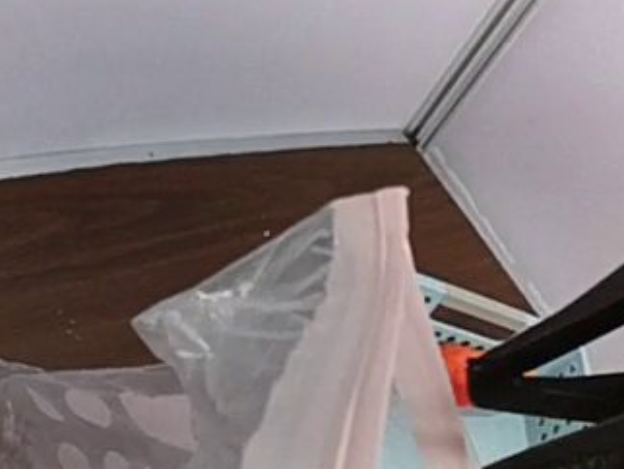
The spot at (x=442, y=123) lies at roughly 79.9 cm from the camera.
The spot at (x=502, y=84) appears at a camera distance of 73.4 cm.
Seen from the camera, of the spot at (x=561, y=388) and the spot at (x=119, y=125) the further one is the spot at (x=119, y=125).
